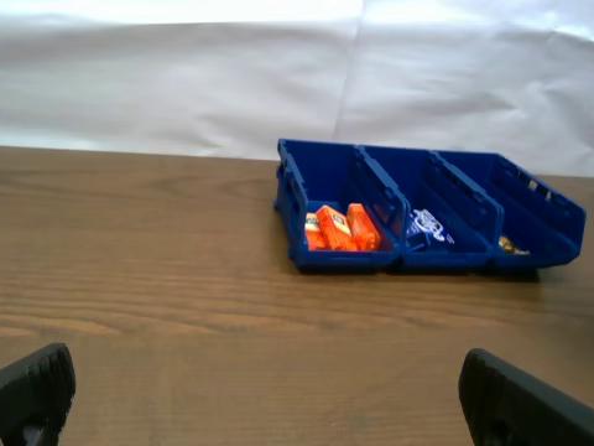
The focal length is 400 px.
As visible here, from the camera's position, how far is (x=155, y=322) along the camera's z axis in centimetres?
30.9

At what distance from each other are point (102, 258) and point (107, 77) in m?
0.295

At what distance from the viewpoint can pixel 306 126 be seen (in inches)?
24.17

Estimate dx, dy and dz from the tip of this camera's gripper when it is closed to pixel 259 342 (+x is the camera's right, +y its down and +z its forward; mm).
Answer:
(-21, 58, 216)

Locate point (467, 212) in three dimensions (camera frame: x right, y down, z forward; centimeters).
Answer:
(17.8, -1.1, 44.0)

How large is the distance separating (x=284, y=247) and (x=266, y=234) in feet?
0.089

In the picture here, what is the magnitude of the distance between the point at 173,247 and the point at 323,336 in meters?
0.175

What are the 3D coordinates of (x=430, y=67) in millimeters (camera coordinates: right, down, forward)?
(194, -229, 609)

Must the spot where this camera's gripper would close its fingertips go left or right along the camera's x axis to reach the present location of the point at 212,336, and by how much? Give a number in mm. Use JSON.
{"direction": "left", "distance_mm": 58}

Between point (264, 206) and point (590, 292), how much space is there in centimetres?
37.0

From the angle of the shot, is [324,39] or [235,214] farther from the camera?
[324,39]

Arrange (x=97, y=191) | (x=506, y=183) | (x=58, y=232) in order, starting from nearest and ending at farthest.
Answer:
(x=58, y=232)
(x=97, y=191)
(x=506, y=183)

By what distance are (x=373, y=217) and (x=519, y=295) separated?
0.167m

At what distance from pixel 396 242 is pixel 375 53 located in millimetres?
324

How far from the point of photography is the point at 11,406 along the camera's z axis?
0.073m

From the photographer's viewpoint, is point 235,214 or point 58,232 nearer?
point 58,232

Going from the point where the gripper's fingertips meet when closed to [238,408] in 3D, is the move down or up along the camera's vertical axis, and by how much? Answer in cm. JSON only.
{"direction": "down", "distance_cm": 8.6}

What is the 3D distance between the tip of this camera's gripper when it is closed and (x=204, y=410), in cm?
18.7

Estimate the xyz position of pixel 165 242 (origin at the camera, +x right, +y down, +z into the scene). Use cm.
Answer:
(-13.6, 2.0, 40.2)

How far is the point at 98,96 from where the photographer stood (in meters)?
0.535

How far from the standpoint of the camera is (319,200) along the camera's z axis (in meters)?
0.522

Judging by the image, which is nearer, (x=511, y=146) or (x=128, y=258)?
(x=128, y=258)

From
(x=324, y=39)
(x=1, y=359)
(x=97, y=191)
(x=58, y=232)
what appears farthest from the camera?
(x=324, y=39)

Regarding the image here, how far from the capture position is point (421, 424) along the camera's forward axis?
10.89 inches

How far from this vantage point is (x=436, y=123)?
65.8 centimetres

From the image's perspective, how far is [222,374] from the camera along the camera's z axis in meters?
0.280

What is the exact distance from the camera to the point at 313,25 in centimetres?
54.7
